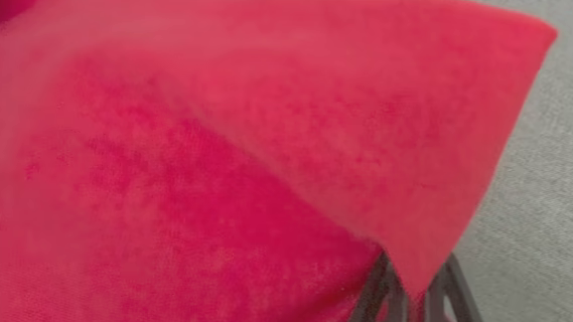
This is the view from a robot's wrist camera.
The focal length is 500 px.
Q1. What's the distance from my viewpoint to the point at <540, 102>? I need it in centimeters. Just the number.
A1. 21.4

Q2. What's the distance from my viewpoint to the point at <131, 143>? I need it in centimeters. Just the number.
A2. 15.1

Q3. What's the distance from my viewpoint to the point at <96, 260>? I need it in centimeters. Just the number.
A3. 15.3

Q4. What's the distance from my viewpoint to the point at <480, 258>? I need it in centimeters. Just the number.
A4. 18.7

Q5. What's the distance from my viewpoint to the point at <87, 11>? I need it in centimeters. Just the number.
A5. 18.4

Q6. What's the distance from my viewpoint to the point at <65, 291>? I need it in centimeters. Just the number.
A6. 15.5

